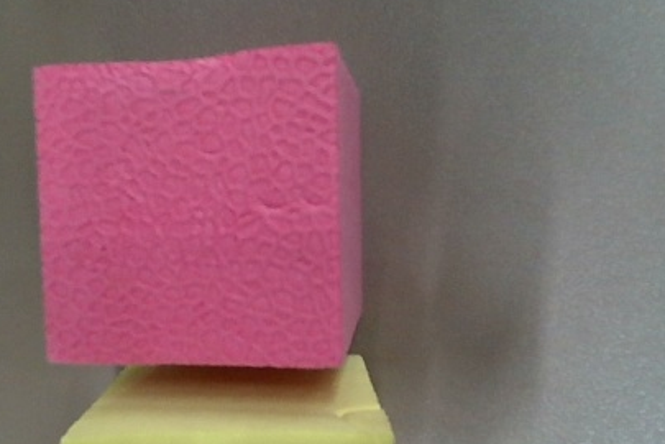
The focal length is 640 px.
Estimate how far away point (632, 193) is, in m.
0.15
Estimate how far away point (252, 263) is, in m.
0.12
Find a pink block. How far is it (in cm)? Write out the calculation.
Position in the image: (202, 178)
Edge pixels: (194, 59), (209, 363)
Apparent size = √((209 − 194)² + (363 − 59)²) = 304 px
Real size ≈ 5.6 cm
Depth = focal length × real size / apparent size = 640 × 5.6 / 304 = 11.8 cm
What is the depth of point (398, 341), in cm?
17.0
